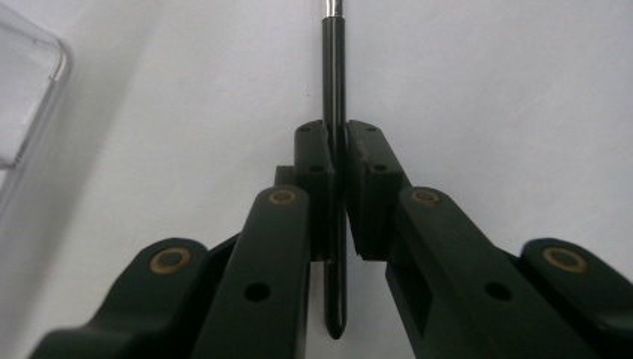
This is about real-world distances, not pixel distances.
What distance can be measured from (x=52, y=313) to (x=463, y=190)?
143 millimetres

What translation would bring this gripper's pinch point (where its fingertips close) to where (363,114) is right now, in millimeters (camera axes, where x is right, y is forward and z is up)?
(11, 2, 17)

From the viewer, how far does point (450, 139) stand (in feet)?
0.369

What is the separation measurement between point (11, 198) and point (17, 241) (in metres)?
0.014

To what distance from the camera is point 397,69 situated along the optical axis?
0.367 feet

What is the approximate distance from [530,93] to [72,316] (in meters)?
0.173

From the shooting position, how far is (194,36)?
0.354 ft

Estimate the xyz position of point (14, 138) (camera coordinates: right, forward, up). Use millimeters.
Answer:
(-97, 103, 13)

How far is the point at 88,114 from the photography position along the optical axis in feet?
0.348

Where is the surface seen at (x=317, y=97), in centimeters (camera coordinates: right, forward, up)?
(0.0, 10.9, 2.7)

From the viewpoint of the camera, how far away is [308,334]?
4.15 inches

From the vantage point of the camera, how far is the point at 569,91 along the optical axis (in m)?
0.115

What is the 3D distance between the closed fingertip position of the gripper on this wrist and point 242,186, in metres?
0.030

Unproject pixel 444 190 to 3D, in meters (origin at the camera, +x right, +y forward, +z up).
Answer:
(0.044, 0.112, -0.004)

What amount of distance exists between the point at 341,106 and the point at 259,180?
3.6 centimetres

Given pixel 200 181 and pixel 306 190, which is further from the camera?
pixel 200 181

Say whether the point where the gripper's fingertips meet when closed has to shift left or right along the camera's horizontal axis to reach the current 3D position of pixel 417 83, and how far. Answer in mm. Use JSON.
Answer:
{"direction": "right", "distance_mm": 30}

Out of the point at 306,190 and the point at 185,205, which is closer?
the point at 306,190

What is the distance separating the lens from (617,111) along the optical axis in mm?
116

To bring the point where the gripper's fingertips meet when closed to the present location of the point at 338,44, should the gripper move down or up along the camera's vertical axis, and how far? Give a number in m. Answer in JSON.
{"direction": "up", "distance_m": 0.041}

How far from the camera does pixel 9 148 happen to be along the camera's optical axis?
4.03 inches

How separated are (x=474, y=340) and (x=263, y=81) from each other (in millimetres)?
93

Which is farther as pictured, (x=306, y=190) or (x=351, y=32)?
(x=351, y=32)

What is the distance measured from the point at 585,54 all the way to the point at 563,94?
1.7 cm

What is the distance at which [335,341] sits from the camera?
0.360 feet
